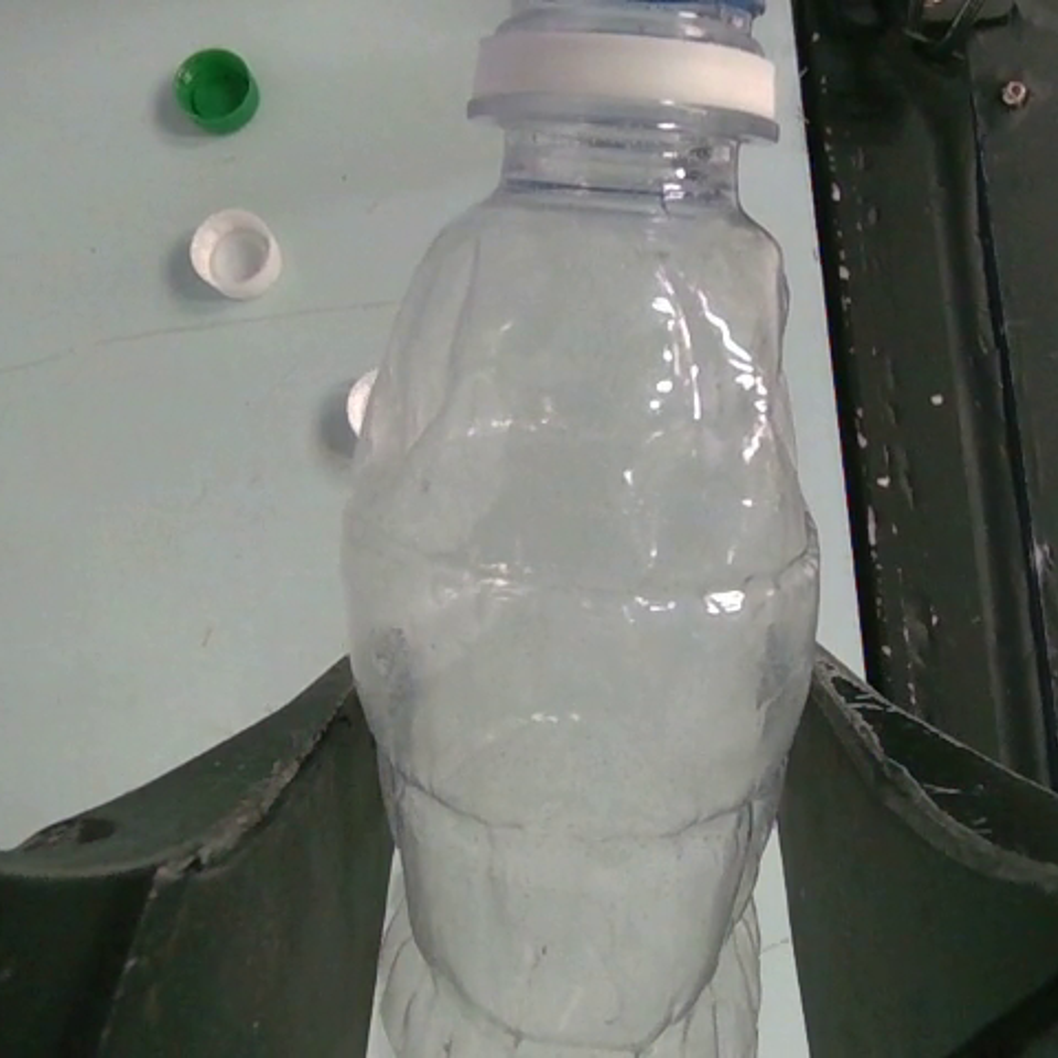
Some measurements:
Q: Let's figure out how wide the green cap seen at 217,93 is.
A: ~0.035 m
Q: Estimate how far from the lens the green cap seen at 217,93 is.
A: ~0.373 m
